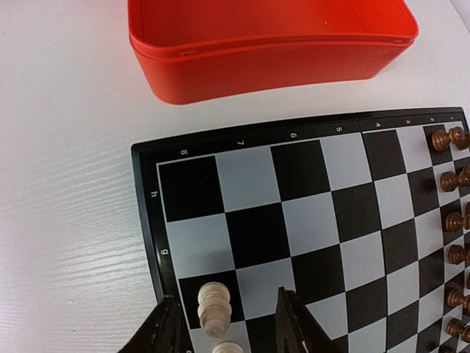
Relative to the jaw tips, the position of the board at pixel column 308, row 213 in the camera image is higher.
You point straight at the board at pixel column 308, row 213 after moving 46 mm right and 8 mm up.
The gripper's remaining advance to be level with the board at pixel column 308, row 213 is 53 mm.
